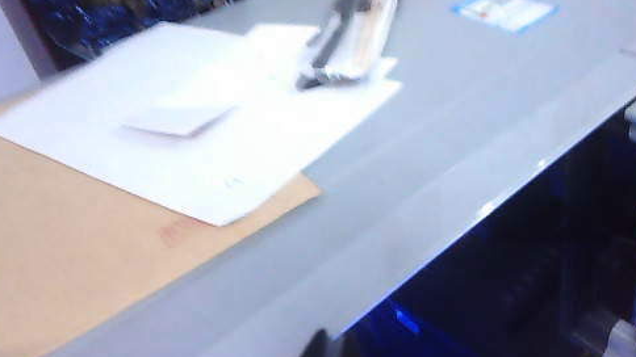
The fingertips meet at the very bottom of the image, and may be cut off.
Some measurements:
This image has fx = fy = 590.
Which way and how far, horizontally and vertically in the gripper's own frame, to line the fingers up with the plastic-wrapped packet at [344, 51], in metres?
left 0.024 and down 0.076

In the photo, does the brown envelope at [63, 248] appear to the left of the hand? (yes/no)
yes

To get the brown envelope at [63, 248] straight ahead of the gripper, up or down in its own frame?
down

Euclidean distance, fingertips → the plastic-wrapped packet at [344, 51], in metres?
0.294

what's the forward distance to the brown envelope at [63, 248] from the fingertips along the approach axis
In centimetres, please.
13.7

